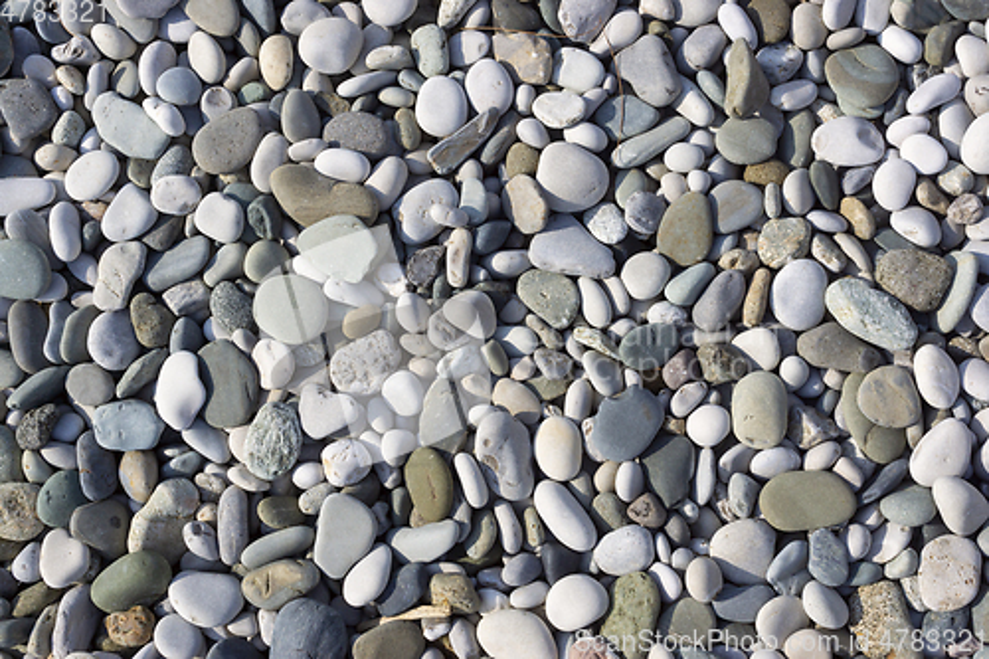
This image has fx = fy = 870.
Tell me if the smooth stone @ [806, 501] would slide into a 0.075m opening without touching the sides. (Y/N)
Y.
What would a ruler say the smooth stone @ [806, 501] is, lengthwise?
0.060m.
